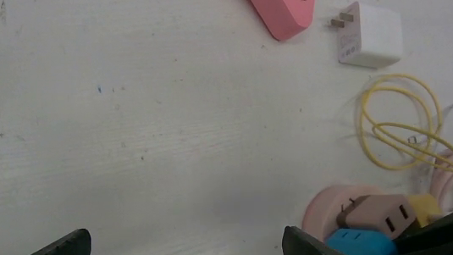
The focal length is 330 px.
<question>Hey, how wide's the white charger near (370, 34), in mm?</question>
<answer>It measures about 63 mm.</answer>
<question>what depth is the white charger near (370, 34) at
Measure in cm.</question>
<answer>31.9 cm from the camera.</answer>
